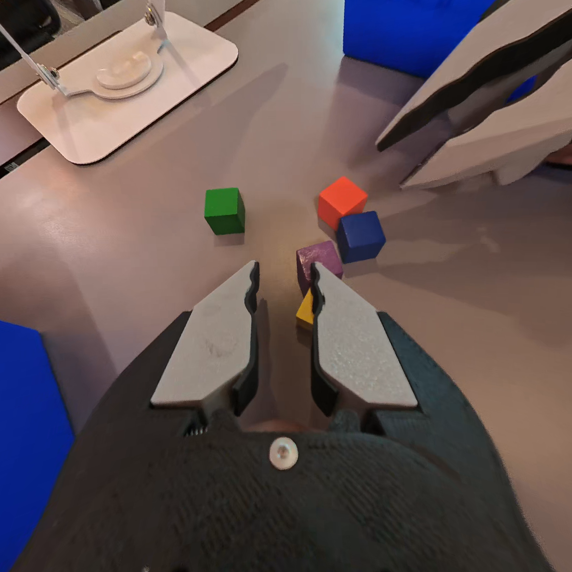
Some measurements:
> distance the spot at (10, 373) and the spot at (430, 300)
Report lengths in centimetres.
approximately 26.8 centimeters
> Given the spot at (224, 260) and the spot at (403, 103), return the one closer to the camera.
the spot at (224, 260)
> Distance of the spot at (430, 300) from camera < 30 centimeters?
yep
